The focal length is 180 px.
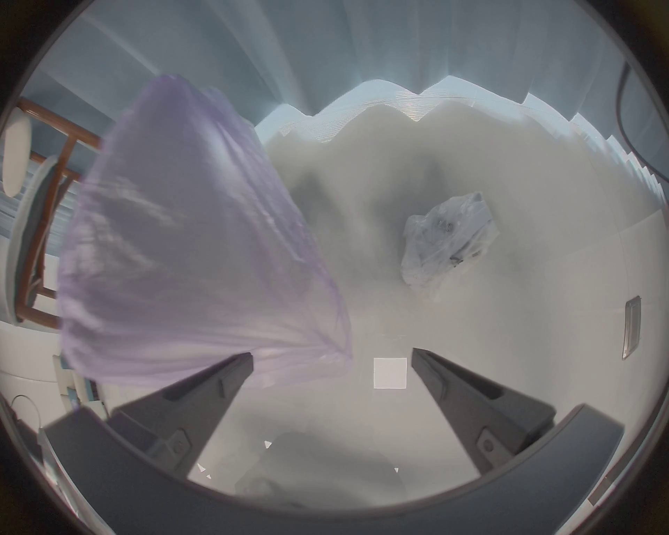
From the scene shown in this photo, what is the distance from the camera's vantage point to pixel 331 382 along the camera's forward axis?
23.9 cm

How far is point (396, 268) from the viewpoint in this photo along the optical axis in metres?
0.237

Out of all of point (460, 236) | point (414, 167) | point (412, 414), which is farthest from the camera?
point (414, 167)

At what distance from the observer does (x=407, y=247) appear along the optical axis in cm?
21.4

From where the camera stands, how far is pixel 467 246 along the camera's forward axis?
13.8 cm

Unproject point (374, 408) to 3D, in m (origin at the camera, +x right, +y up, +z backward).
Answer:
(0.058, -0.201, -0.214)

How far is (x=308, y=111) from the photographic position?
0.940 ft

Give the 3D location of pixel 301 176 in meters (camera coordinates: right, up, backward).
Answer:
(-0.061, 0.175, -0.316)

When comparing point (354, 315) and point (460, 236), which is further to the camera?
point (354, 315)

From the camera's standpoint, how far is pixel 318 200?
29.2cm

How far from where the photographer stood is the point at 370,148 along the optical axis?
28.4 cm

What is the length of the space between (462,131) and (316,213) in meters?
0.316

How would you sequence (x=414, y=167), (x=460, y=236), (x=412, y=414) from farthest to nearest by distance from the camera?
(x=414, y=167), (x=412, y=414), (x=460, y=236)

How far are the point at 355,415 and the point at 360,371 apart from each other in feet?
0.243

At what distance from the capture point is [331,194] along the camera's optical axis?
28.7cm

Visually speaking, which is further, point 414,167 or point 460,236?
point 414,167

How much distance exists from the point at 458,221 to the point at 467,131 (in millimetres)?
259

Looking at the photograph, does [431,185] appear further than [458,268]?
Yes

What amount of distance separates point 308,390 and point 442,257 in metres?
0.263

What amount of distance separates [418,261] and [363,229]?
4.01 inches

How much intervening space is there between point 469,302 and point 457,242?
0.361ft

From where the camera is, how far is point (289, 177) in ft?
1.069

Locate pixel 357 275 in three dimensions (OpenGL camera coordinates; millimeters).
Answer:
(33, -10, -251)
